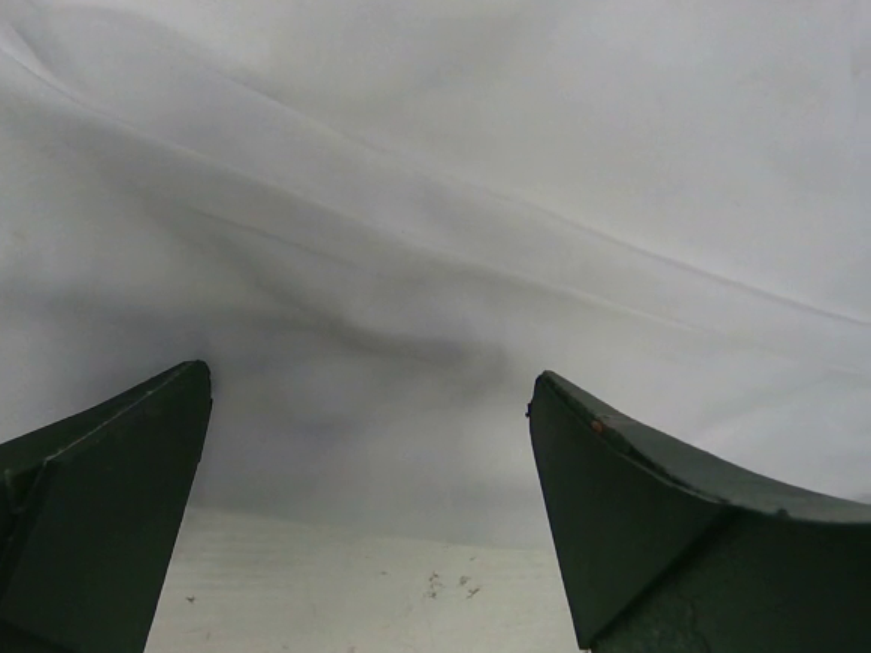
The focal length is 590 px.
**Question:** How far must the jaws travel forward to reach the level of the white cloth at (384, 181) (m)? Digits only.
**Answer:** 0.039

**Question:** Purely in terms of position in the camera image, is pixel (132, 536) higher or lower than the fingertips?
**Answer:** lower

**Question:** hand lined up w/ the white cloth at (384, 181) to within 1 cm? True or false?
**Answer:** false

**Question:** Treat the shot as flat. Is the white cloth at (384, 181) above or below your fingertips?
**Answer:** above

